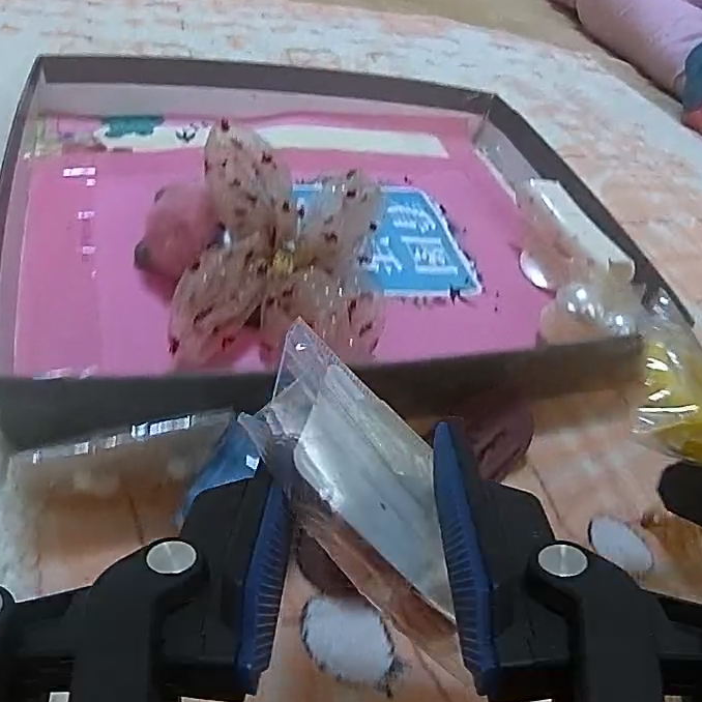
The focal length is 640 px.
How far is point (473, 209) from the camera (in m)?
0.372
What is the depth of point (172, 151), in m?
0.331
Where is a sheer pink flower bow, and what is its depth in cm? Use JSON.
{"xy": [287, 264], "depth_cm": 24.9}
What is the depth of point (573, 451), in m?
0.251
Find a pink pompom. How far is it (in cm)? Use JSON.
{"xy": [183, 222], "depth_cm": 24.4}
